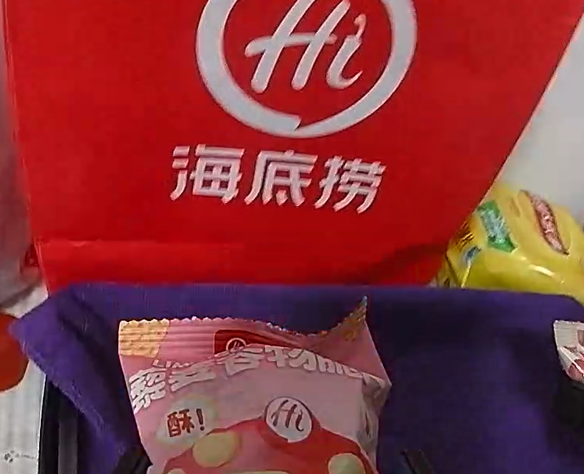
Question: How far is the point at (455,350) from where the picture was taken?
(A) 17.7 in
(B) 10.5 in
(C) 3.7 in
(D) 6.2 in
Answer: B

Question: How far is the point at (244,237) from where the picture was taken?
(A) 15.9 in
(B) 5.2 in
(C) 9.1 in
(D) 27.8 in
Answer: C

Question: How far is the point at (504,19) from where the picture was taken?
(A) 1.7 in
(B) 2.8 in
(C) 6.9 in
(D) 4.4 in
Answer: C

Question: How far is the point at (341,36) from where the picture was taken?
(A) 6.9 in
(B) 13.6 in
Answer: A

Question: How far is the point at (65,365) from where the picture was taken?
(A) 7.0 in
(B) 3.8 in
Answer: A

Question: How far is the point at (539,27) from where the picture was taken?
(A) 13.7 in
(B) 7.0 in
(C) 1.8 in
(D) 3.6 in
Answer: B

